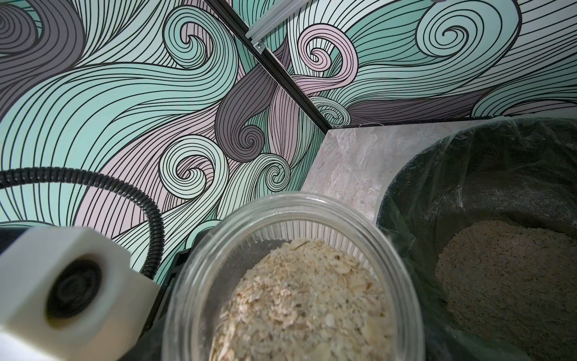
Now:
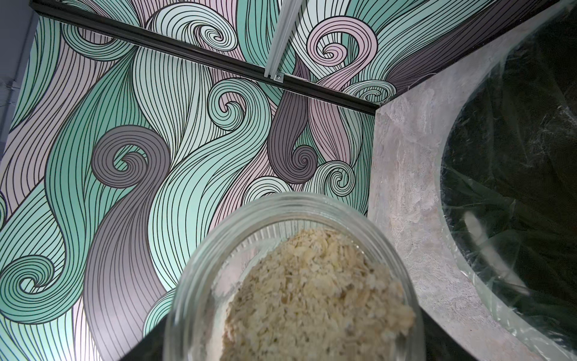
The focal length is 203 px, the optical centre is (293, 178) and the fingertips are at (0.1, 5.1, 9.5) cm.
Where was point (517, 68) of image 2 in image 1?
[455, 146]
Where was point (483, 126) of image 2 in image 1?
[420, 176]
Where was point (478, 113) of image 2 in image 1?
[422, 165]
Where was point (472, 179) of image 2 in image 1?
[399, 212]
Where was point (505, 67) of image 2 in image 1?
[451, 141]
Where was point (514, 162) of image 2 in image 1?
[421, 212]
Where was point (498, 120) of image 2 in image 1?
[429, 177]
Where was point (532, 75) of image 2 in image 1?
[459, 156]
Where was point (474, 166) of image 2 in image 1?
[403, 203]
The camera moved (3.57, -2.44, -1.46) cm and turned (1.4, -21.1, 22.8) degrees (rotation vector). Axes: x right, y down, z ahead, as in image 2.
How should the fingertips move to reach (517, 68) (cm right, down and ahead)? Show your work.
In image 1: (455, 146)
Lens distortion: small
With the camera's turn undone = (455, 146) rotated by (-1.4, 21.1, -22.8) degrees = (589, 27)
Disparity in x = 589 - 517 = 72 px
Pixels from centre = 589 - 293 = 296 px
Depth = (focal length * move right - pixels from centre * move ahead) / disparity = (203 * 3.57 - 296 * (-1.46)) / 72 = (724.71 - (-432.16)) / 72 = 1156.87 / 72 = 16.1 cm
Right of the camera ≈ 17.8 cm
Down from the camera ≈ -8.2 cm
From the fingertips = (right, down, depth) - fingertips = (17.8, -8.2, 16.1) - (0.1, 5.1, 9.5) = (17.7, -13.3, 6.6) cm
Is that point where the fingertips would close? no
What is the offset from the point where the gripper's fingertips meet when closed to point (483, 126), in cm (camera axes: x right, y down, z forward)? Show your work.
In image 1: (420, 176)
Lens distortion: small
With the camera's turn undone = (420, 176) rotated by (-1.4, 21.1, -22.8) degrees = (544, 94)
Disparity in x = 544 - 483 = 61 px
Pixels from centre = 544 - 293 = 251 px
Depth = (focal length * move right - pixels from centre * move ahead) / disparity = (203 * 3.57 - 251 * (-1.46)) / 61 = (724.71 - (-366.46)) / 61 = 1091.17 / 61 = 17.9 cm
Right of the camera ≈ 16.8 cm
Down from the camera ≈ -4.3 cm
From the fingertips = (right, down, depth) - fingertips = (16.8, -4.3, 17.9) - (0.1, 5.1, 9.5) = (16.7, -9.4, 8.4) cm
Is that point where the fingertips would close? no
